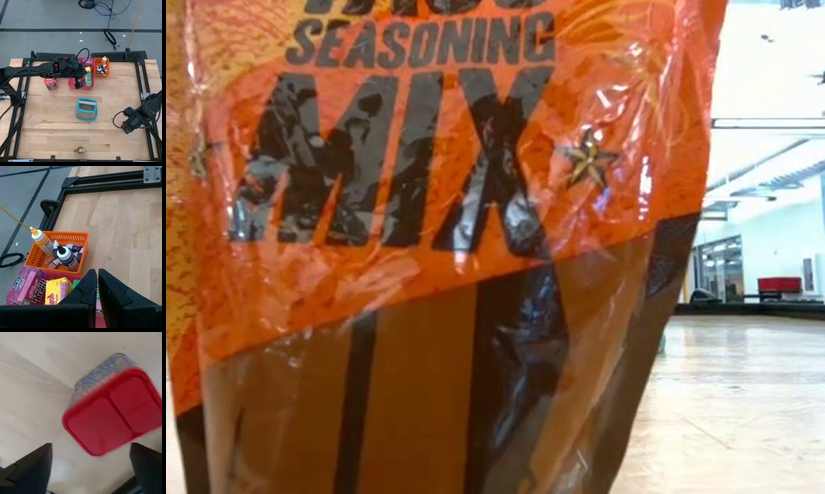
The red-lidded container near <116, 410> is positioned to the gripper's right.
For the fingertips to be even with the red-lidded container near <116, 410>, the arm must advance 0.7 cm.
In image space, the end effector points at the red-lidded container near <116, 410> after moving up.
